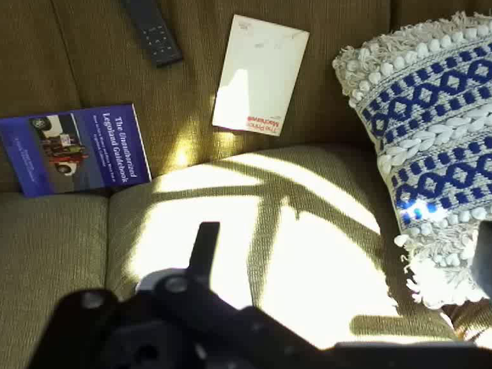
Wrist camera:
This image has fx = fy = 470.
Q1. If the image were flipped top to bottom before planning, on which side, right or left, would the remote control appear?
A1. left

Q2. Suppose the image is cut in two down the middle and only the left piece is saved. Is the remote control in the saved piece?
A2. yes

